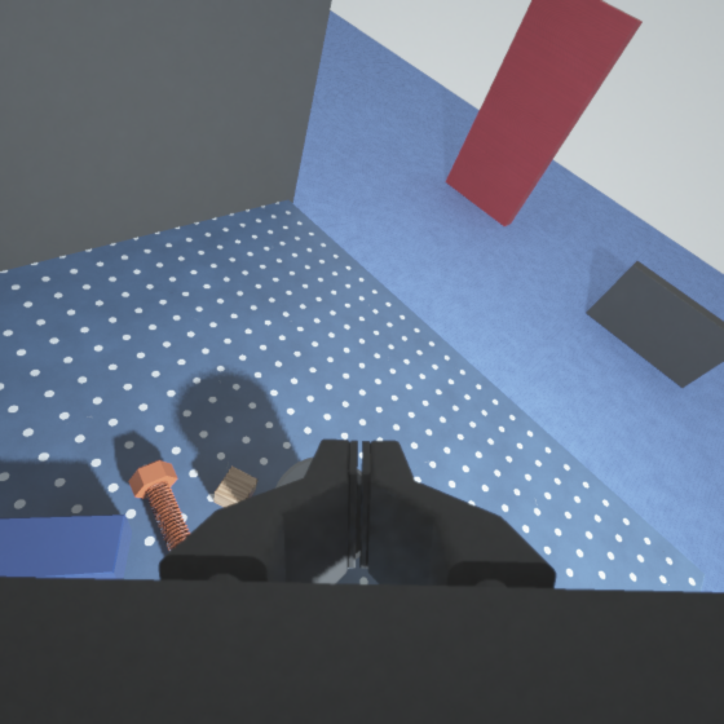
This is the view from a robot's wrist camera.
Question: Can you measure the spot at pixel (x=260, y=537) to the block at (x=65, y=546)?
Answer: About 324 millimeters

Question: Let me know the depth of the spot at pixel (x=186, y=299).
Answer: About 528 millimeters

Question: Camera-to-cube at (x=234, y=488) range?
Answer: About 378 millimeters

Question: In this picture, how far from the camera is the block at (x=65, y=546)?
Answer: About 301 millimeters

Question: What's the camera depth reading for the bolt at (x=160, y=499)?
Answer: About 357 millimeters

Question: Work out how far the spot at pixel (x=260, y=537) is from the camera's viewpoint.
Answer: About 63 millimeters

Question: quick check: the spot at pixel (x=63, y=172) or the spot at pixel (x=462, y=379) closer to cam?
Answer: The spot at pixel (x=63, y=172)

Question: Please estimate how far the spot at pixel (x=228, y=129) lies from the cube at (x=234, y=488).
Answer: About 452 millimeters

